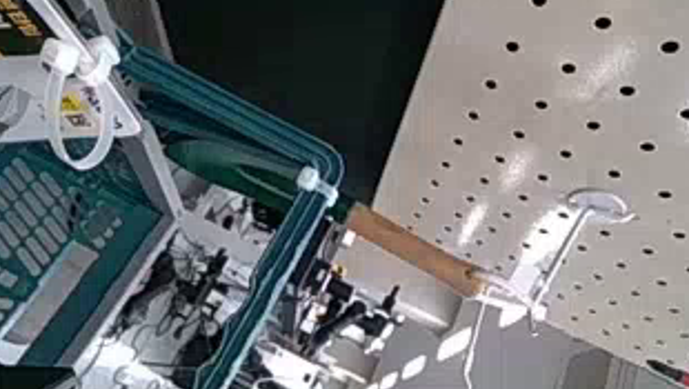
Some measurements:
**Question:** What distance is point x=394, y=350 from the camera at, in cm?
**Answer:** I'd estimate 511.8cm.

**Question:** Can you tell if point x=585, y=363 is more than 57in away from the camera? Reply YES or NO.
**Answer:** YES.

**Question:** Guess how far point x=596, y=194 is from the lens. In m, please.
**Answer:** Approximately 0.315m.

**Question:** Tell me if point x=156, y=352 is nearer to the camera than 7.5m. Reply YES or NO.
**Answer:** YES.

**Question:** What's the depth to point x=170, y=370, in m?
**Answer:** Maybe 3.491m.

